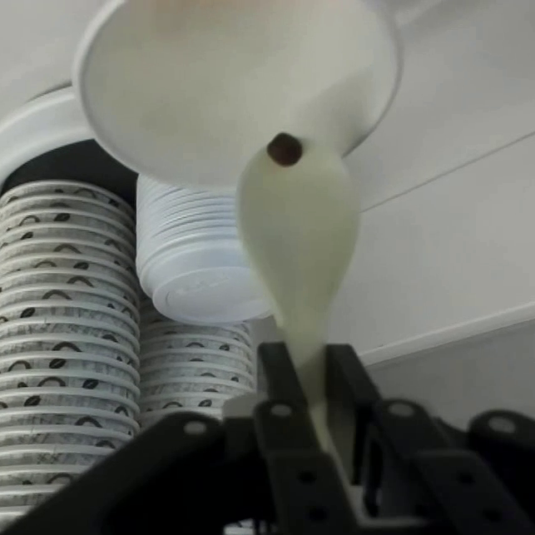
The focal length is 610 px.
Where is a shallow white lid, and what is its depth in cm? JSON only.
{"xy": [205, 76], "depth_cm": 20.0}
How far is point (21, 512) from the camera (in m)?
0.28
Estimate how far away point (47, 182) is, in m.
0.36
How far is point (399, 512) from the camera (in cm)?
10.8
